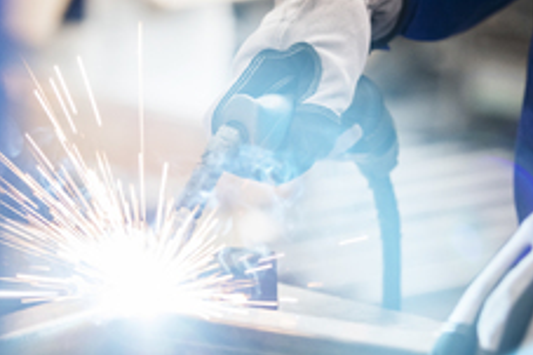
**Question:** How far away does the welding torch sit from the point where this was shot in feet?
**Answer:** 4.0 feet

